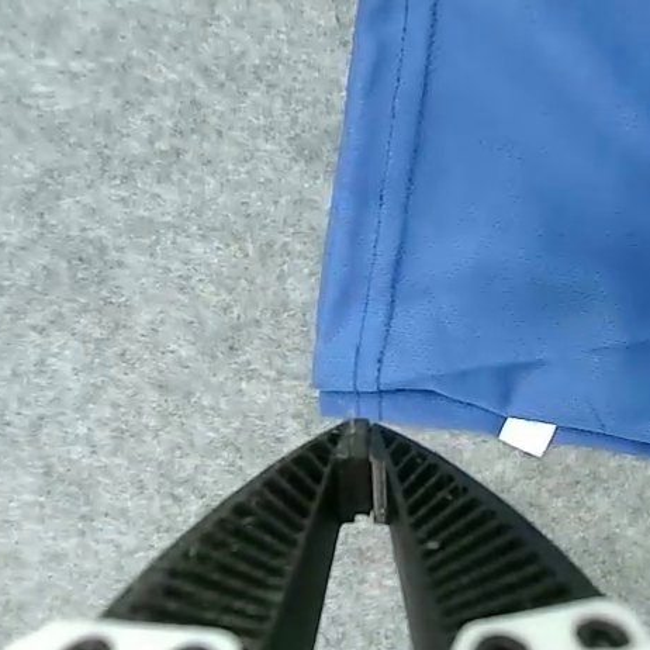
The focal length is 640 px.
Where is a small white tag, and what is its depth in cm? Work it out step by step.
Pixel: (528, 438)
Opposite edges: (503, 427), (549, 442)
Size in pixels = sqrt((549 - 503)^2 + (442 - 427)^2) = 48 px
Actual size ≈ 1.5 cm
Depth = focal length * actual size / size in pixels = 640 * 1.5 / 48 = 20.0 cm
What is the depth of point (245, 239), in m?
0.189
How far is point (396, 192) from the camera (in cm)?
18.2
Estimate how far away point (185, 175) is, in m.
0.185
